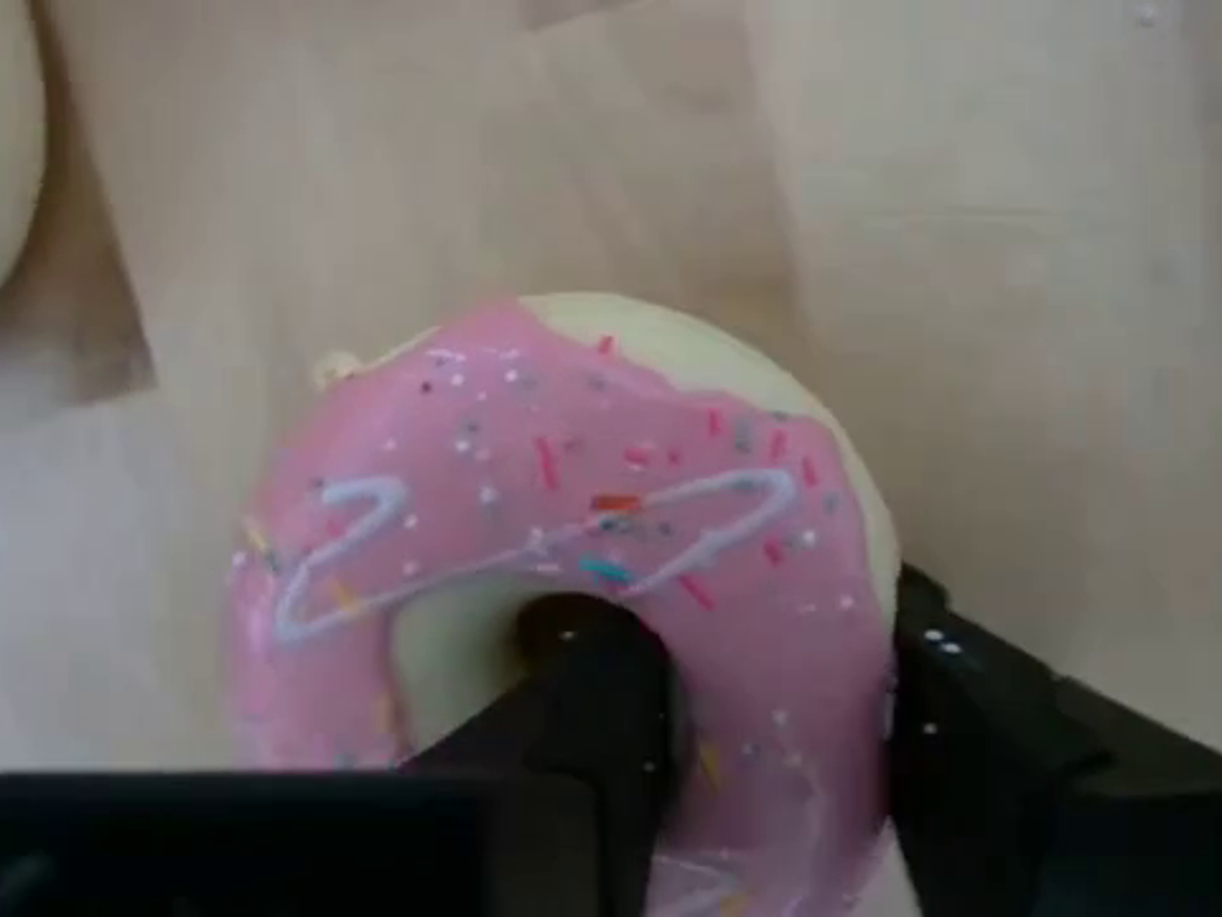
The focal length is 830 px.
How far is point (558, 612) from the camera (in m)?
0.09
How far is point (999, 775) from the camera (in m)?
0.06
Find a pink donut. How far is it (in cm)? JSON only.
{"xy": [512, 459], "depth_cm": 7.9}
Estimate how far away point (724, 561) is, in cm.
7.8
